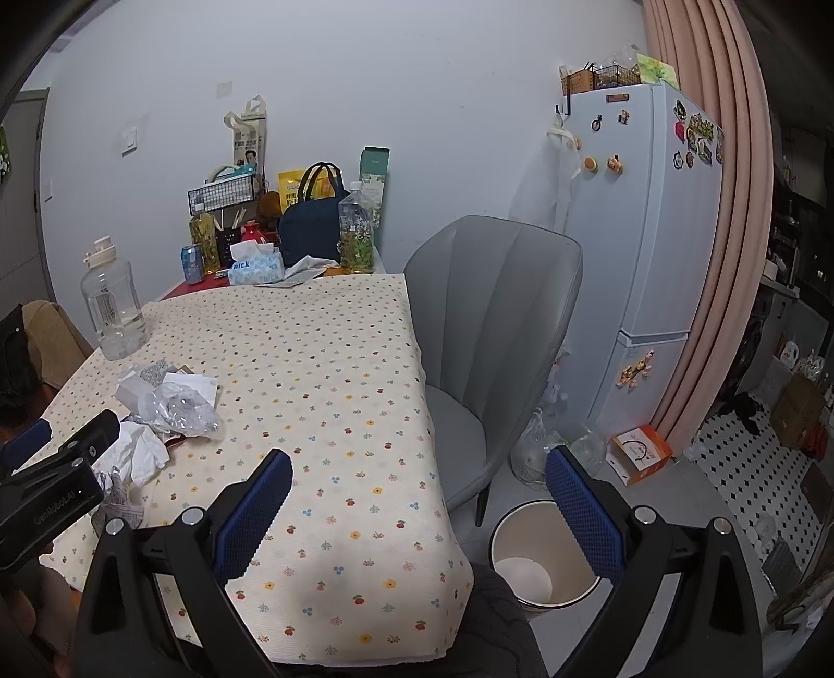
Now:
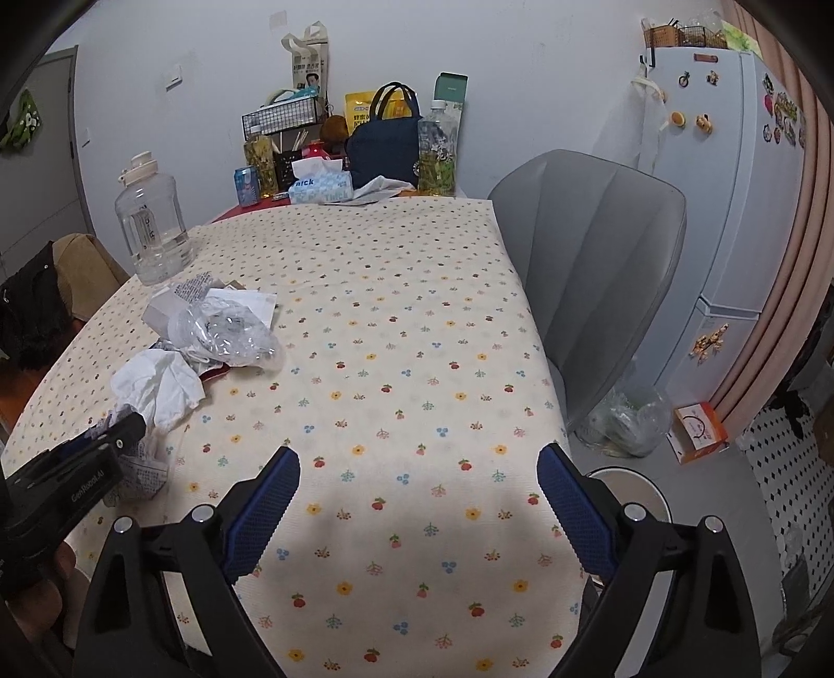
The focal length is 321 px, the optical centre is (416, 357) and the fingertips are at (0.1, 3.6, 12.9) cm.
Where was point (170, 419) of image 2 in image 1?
[145, 475]
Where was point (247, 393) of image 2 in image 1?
[200, 457]
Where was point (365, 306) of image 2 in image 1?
[285, 386]
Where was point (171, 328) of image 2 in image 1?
[139, 406]
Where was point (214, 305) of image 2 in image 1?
[171, 389]
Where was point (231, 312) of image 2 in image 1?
[184, 394]
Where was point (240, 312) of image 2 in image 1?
[190, 395]
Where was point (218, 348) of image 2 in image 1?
[177, 423]
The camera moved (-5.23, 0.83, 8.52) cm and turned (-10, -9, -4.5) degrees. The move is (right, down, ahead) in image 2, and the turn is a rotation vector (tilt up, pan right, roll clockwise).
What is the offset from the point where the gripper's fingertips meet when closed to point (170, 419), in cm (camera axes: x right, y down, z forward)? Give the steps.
Same point in image 1: (145, 475)
Lens distortion: too large to triangulate
Depth by eye ≈ 19.3 cm
Right of the camera ≈ -19.3 cm
Down from the camera ≈ 4.8 cm
Offset = (right, down, depth) − fingertips = (-19.3, 4.8, 19.3) − (0.1, 3.6, 12.9) = (-19.4, 1.2, 6.4) cm
Would closing now pinch that exact spot? no
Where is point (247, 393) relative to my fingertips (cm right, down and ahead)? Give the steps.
Same point in image 1: (200, 457)
Lens distortion: too large to triangulate
Depth by eye ≈ 22.8 cm
Right of the camera ≈ -13.5 cm
Down from the camera ≈ 2.8 cm
Offset = (right, down, depth) − fingertips = (-13.5, 2.8, 22.8) − (0.1, 3.6, 12.9) = (-13.6, -0.8, 9.9) cm
Would closing now pinch that exact spot? no
